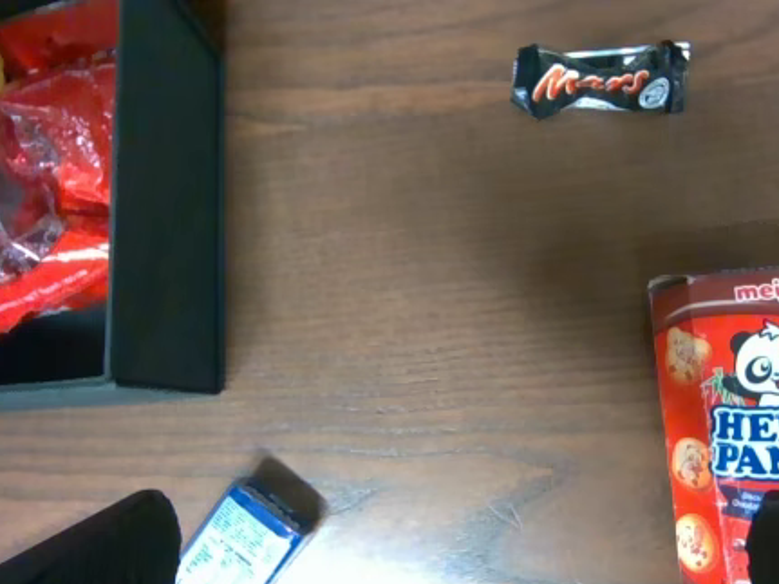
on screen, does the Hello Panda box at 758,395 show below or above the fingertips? above
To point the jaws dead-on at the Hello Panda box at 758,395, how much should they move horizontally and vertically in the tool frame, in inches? 4.4 inches to the right / 1.8 inches down
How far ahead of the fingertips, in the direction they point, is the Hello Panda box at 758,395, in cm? about 11.9 centimeters
